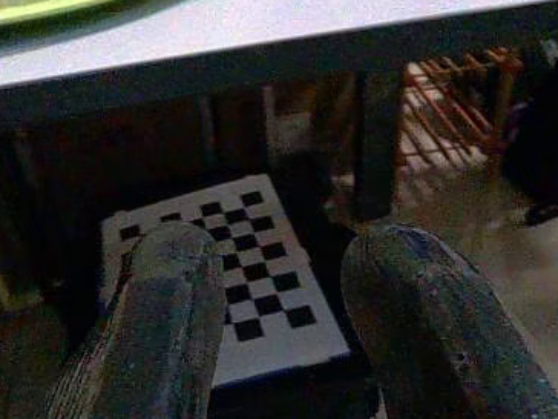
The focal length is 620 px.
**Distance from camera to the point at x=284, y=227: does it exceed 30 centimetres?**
yep

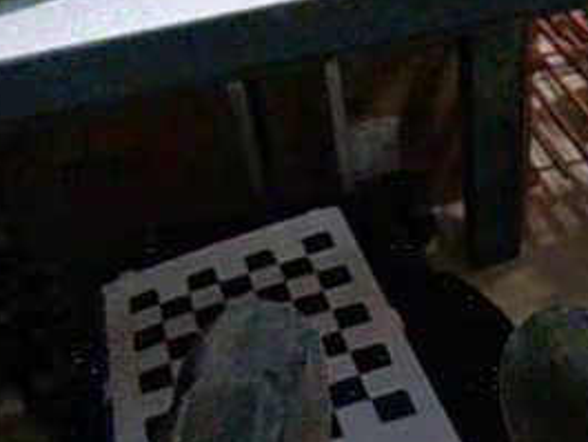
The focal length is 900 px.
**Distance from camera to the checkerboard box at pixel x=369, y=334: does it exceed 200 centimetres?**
nope

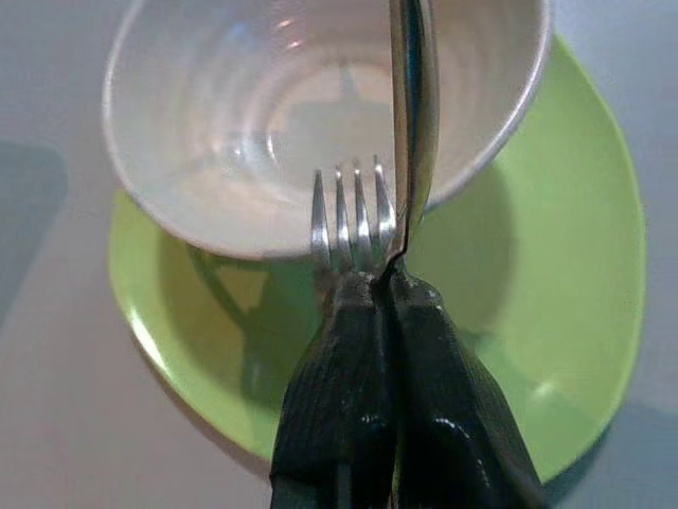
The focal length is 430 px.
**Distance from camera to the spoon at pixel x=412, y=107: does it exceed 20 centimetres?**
nope

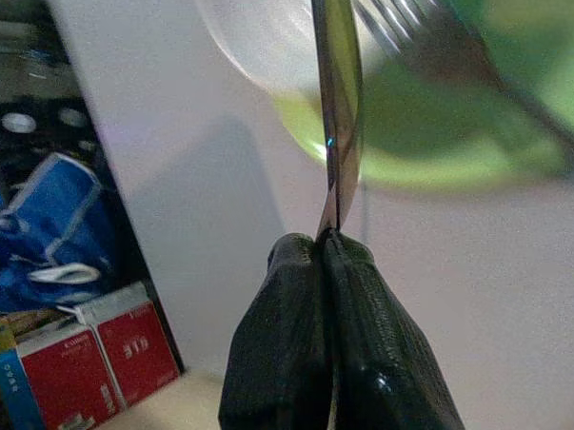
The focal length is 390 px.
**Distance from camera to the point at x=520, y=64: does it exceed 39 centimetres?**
nope

